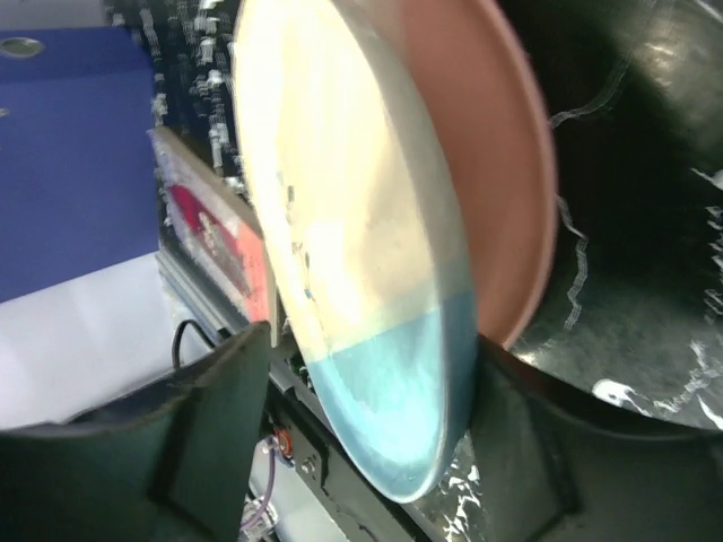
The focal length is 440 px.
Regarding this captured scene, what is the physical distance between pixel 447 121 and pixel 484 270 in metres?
0.059

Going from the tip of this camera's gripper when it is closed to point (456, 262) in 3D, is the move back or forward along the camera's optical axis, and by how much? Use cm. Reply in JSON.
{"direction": "back", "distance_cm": 3.4}

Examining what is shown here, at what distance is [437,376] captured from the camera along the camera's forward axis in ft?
0.393

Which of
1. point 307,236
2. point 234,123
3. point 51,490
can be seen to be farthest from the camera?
point 234,123

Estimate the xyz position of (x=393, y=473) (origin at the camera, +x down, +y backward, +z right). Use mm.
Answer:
(76, -168, 11)

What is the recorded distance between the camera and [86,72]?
354 millimetres

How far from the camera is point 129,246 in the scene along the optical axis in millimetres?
549

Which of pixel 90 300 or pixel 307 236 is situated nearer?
pixel 307 236

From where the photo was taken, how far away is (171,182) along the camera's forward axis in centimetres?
43.3

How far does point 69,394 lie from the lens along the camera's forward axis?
669 millimetres

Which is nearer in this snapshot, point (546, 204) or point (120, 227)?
point (546, 204)

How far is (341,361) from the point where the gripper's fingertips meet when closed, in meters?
0.067

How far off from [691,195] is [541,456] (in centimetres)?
9.2

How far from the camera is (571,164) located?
0.465 feet

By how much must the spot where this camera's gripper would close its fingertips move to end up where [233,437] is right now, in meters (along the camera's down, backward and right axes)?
(0.019, 0.044, -0.030)

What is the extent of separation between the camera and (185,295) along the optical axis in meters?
0.588

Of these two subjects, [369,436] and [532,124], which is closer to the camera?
[532,124]

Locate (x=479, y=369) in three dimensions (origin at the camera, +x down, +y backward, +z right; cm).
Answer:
(2.4, -11.5, 3.0)

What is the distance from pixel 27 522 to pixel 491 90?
15.0 cm

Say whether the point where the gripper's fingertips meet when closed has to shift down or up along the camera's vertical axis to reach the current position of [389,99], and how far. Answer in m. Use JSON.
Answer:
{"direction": "up", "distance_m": 0.065}

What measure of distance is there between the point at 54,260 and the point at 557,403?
559 millimetres

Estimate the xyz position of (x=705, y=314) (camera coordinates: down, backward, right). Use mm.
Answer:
(11, -128, 100)

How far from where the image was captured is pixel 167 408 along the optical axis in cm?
7.9

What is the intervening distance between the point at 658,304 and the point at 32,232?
0.525m

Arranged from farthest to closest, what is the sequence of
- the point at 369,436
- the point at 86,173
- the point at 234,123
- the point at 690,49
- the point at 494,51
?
the point at 86,173
the point at 234,123
the point at 369,436
the point at 494,51
the point at 690,49

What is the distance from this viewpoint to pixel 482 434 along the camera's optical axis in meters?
0.114

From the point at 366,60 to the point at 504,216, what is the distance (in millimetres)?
74
